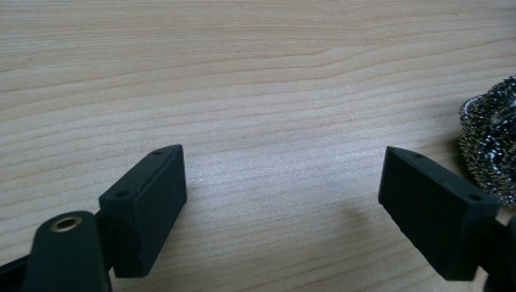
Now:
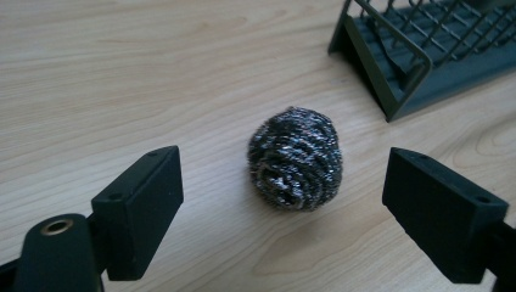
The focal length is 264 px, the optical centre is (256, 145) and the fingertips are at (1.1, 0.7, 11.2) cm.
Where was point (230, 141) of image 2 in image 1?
[412, 103]
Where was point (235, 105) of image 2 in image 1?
[413, 61]
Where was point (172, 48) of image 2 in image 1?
out of view
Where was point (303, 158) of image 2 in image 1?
out of view
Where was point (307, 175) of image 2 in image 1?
out of view
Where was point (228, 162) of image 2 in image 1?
[413, 129]
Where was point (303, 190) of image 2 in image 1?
out of view
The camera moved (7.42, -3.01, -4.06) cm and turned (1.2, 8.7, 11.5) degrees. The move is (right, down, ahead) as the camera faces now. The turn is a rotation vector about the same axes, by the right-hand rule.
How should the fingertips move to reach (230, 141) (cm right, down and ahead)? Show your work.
Same point in image 1: (412, 103)
Lens distortion: small
With the camera's turn undone = (412, 103) rotated by (-1.2, -8.7, -11.5) degrees = (352, 87)
Parallax in x = 352 - 230 = 122 px
Pixels from centre = 352 - 256 = 96 px
Depth = (focal length * move right - pixels from centre * move ahead) / parallax = (264 * 7.42 - 96 * (-4.06)) / 122 = (1958.88 - (-389.76)) / 122 = 2348.64 / 122 = 19.3 cm
Right of the camera = (x - centre x) * depth / focal length = (230 - 256) * 19.3 / 264 = -1.9 cm
Down from the camera = (y - centre y) * depth / focal length = (141 - 145) * 19.3 / 264 = -0.3 cm
Offset = (right, down, depth) - fingertips = (-1.9, -0.3, 19.3) - (1.1, 0.7, 11.2) = (-3.0, -1.0, 8.1) cm
Between the fingers? no
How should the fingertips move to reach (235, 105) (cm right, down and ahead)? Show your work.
Same point in image 1: (413, 61)
Lens distortion: small
With the camera's turn undone = (413, 61) rotated by (-1.2, -8.7, -11.5) degrees = (345, 49)
Parallax in x = 345 - 235 = 110 px
Pixels from centre = 345 - 256 = 89 px
Depth = (focal length * move right - pixels from centre * move ahead) / parallax = (264 * 7.42 - 89 * (-4.06)) / 110 = (1958.88 - (-361.34)) / 110 = 2320.22 / 110 = 21.1 cm
Right of the camera = (x - centre x) * depth / focal length = (235 - 256) * 21.1 / 264 = -1.7 cm
Down from the camera = (y - centre y) * depth / focal length = (105 - 145) * 21.1 / 264 = -3.2 cm
Offset = (right, down, depth) - fingertips = (-1.7, -3.2, 21.1) - (1.1, 0.7, 11.2) = (-2.8, -3.9, 9.9) cm
Between the fingers? no
